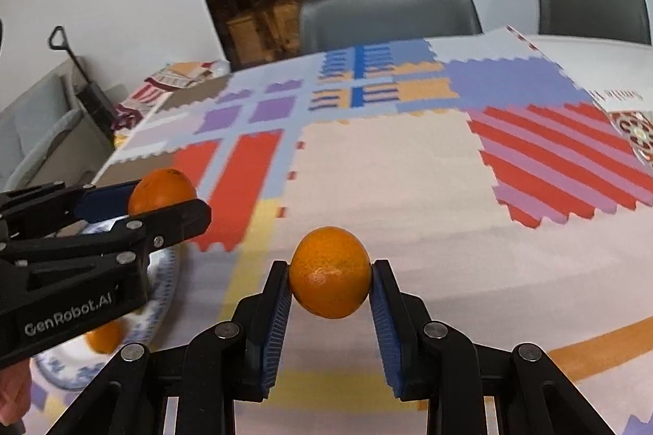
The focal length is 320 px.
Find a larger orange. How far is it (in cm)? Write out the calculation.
Pixel: (329, 277)
Endpoints: (311, 312), (350, 233)
Size in the image = √((350 − 311)² + (312 − 233)²) = 88 px
Physical size ≈ 3.3 cm
Depth = focal length × physical size ÷ size in the image = 320 × 3.3 ÷ 88 = 12.0 cm
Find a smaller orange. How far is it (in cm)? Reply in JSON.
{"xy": [164, 188], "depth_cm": 14.4}
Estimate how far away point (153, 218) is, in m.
0.122
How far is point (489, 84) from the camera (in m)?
0.375
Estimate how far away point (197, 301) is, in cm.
22.5
